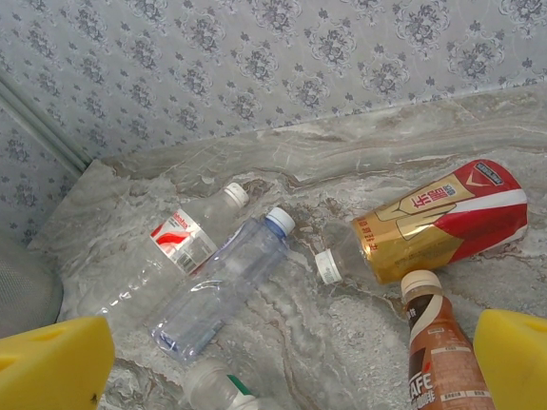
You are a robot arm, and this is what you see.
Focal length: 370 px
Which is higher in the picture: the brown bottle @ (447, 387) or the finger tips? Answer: The finger tips
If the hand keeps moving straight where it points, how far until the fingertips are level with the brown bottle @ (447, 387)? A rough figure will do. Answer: 9 cm
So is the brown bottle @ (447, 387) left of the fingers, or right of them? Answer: Right
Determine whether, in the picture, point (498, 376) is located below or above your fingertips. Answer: Below
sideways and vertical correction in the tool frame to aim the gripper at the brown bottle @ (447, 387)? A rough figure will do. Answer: Right 10 cm and down 14 cm
